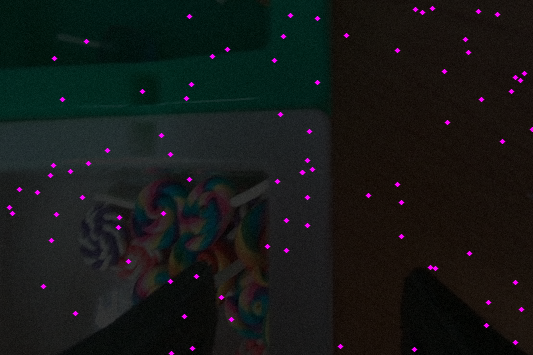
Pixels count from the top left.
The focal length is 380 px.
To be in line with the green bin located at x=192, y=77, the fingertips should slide 2.3cm to the left.
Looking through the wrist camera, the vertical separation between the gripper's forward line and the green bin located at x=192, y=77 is 5.4cm up.
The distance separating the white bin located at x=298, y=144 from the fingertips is 4.6cm.
